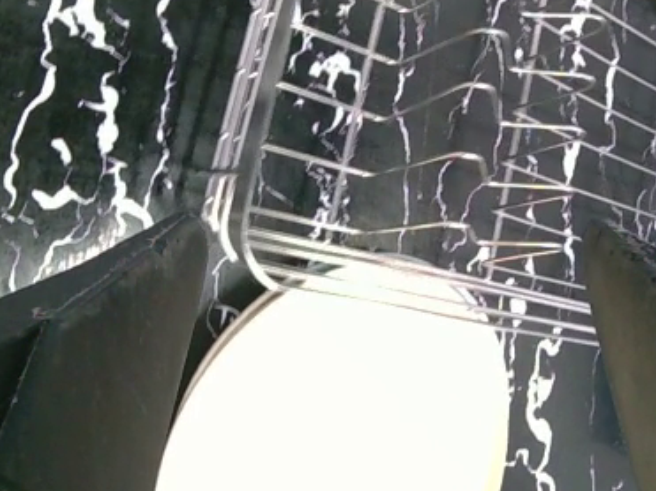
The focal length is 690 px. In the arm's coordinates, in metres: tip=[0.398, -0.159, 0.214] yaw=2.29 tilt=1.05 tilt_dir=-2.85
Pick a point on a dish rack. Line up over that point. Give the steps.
Dish rack: pixel (451, 120)
Going straight down, the gripper lands at: (142, 201)
Error right in the image ~ 0.179 m
Error up in the image ~ 0.047 m
Image right, in the arm's axes = (cos(yaw), sin(yaw)) = (cos(2.29), sin(2.29)) = (-0.659, 0.752)
Image up, in the arm's axes = (-sin(yaw), cos(yaw)) = (-0.752, -0.659)
Move = error right * image right + error up * image up = 0.179 * (-0.659, 0.752) + 0.047 * (-0.752, -0.659) = (-0.153, 0.104) m
Target = tip + move = (0.398, -0.159) + (-0.153, 0.104) = (0.245, -0.055) m
Length of the move = sqrt((-0.153)**2 + 0.104**2) = 0.185 m
Lined up before moving (within 0.02 m)? 0.185 >= 0.02, so no
